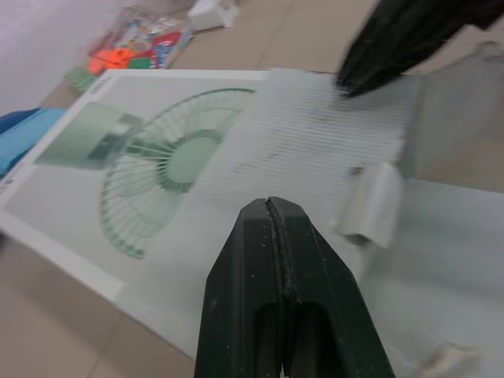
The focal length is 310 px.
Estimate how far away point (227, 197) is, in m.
0.130
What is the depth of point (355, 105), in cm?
13.7
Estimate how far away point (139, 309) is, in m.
0.115
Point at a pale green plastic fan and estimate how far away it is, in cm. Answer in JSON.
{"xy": [161, 161], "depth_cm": 16.3}
